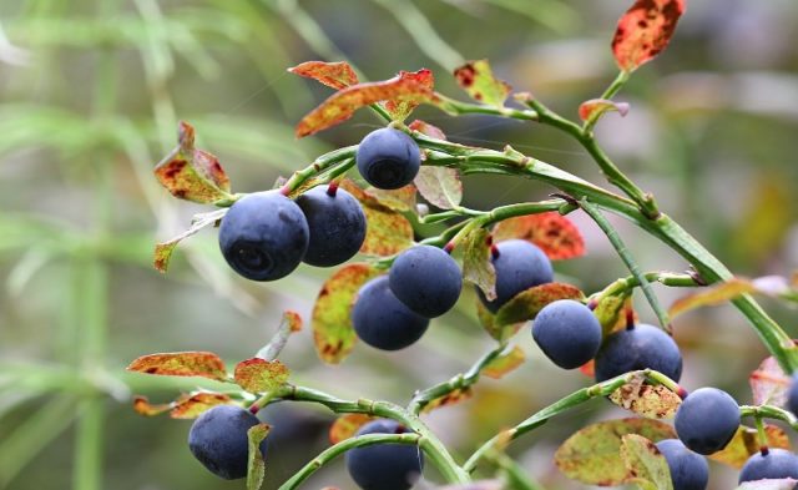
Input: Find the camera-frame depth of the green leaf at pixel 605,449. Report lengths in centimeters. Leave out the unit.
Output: 20.6
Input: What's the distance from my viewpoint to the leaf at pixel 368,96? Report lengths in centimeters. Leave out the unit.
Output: 17.9
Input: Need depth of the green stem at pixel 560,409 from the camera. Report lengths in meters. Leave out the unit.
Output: 0.191
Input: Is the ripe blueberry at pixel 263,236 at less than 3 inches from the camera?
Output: Nope.
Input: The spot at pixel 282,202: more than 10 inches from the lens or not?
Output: Nope.
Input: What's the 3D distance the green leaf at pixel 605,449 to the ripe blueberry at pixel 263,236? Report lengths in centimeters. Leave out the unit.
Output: 5.0
